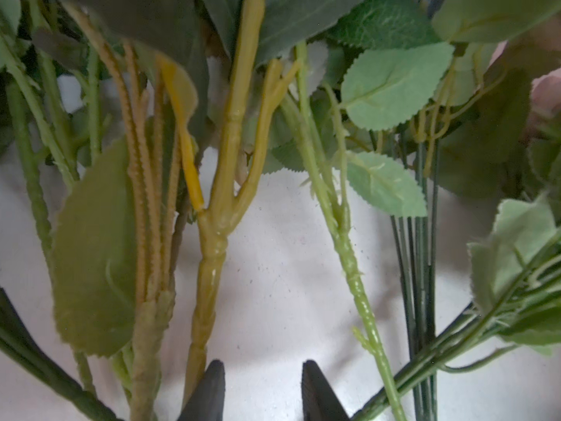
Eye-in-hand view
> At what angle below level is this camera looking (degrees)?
72 deg
